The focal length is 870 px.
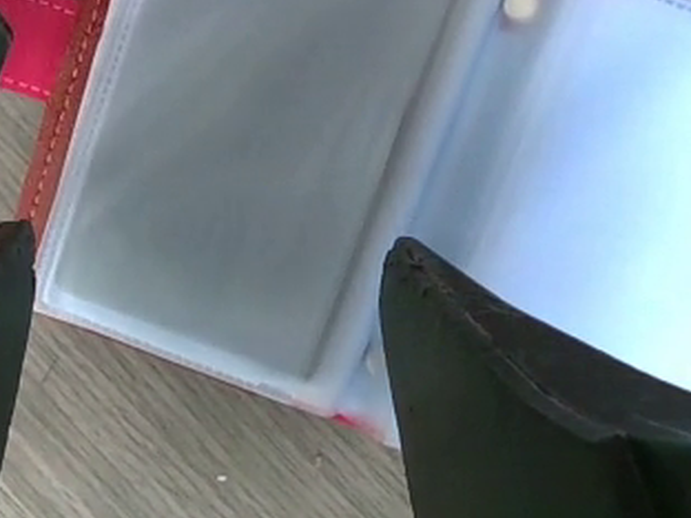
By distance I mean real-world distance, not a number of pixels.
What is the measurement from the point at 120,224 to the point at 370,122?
0.170 ft

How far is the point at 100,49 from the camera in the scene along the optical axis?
15.7 cm

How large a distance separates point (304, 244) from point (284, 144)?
0.020 m

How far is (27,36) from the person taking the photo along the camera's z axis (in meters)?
0.159

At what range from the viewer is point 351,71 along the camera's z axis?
15.9cm

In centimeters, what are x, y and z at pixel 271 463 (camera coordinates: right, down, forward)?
(-1.6, 4.2, 18.4)

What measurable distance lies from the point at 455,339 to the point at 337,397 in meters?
0.072

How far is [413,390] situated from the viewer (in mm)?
132

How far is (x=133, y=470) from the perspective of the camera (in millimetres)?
184

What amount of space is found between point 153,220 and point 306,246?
30 millimetres

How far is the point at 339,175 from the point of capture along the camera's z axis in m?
0.163

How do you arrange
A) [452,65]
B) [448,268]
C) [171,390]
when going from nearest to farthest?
[448,268] → [452,65] → [171,390]

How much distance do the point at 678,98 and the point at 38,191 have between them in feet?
0.396

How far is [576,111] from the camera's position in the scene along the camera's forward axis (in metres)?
0.163

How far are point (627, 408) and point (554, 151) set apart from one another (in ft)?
0.291

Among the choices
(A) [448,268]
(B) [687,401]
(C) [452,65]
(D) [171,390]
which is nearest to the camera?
(B) [687,401]

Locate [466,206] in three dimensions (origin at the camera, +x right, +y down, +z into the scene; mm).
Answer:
(22, -10, 166)

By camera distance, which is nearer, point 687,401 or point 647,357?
point 687,401

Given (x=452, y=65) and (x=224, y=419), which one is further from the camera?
(x=224, y=419)

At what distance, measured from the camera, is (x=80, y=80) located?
0.159 metres

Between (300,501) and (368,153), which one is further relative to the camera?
(300,501)

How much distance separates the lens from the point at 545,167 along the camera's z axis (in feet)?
0.540

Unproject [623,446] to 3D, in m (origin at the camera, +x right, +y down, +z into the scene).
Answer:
(0.020, 0.013, 0.067)
